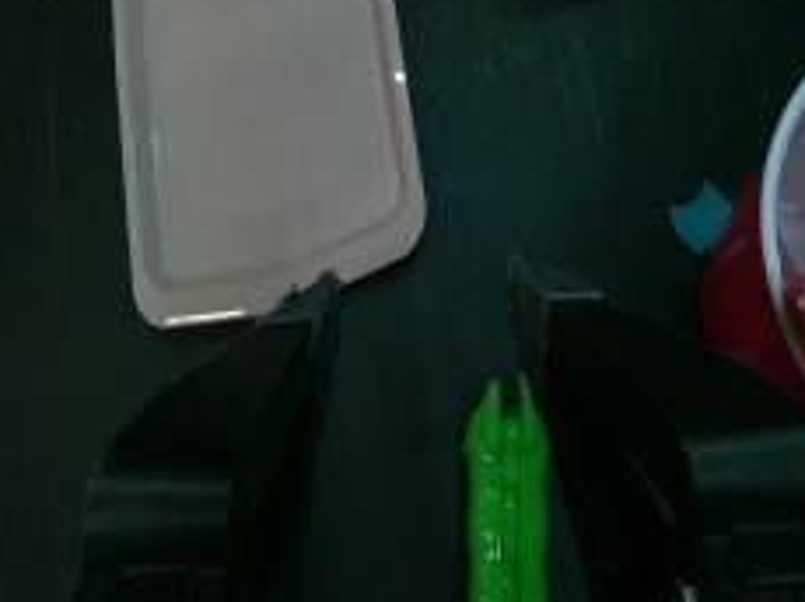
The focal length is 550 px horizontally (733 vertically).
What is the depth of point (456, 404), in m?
0.262
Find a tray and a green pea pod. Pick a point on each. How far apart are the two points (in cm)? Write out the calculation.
Tray: at (264, 43), depth ≈ 31.4 cm
Green pea pod: at (502, 509), depth ≈ 22.7 cm
Offset across the image ≈ 20.5 cm
Depth offset = 31.4 - 22.7 = 8.7 cm
Straight-line distance = √(offset across the image² + depth offset²) = √(20.5² + 8.7²) = 22.3 cm
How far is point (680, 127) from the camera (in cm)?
27.5
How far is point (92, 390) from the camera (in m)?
0.283
